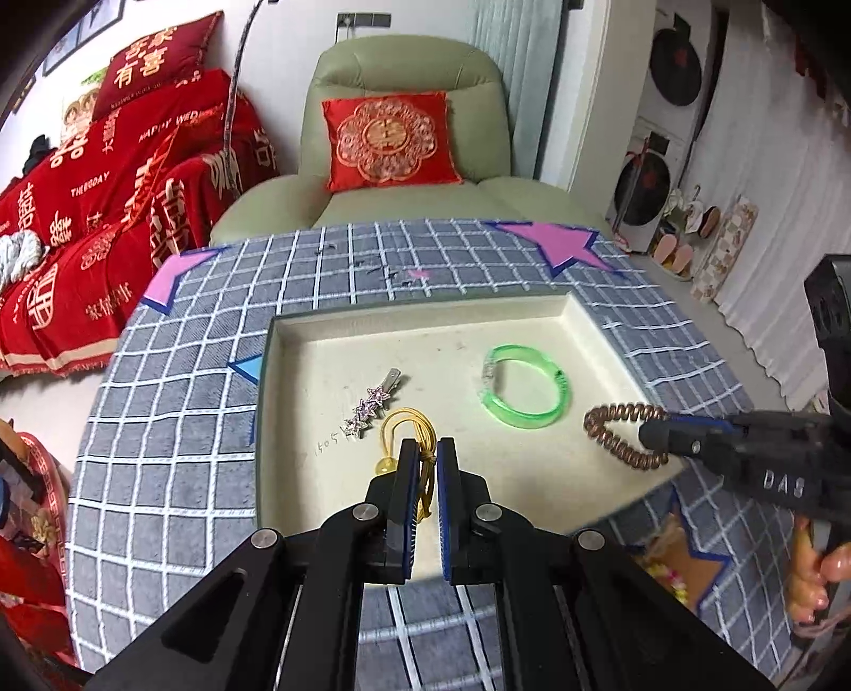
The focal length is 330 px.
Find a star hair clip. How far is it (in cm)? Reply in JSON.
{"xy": [367, 406], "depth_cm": 22.7}
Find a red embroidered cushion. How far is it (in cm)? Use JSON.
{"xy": [385, 140], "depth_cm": 81.6}
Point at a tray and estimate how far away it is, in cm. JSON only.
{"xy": [551, 473], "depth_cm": 21.2}
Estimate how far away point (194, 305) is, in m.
0.30
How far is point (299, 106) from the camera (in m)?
1.08
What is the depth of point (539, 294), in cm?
30.8
